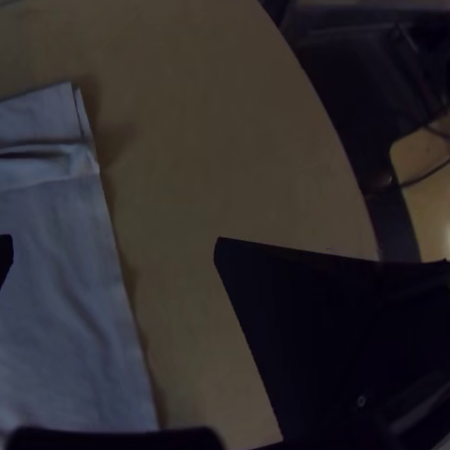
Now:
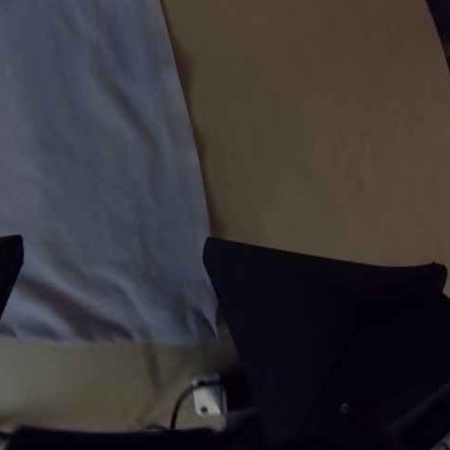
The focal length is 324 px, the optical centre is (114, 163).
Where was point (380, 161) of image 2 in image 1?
hidden
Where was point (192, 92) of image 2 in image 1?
[136, 301]
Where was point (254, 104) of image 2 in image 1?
[187, 306]
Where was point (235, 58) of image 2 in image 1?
[172, 271]
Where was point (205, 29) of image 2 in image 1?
[148, 247]
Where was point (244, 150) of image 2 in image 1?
[179, 342]
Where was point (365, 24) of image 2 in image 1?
[289, 218]
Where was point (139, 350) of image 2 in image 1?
out of view
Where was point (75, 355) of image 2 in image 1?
out of view
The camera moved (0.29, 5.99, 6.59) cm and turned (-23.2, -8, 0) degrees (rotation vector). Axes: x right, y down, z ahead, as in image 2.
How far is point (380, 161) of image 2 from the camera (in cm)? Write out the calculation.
Match in image 1: hidden, so can't triangulate
Estimated depth ~ 19.5 cm
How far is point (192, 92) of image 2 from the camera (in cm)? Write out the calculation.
Match in image 1: (136, 301)
Lens distortion: too large to triangulate
Estimated depth ~ 22.7 cm
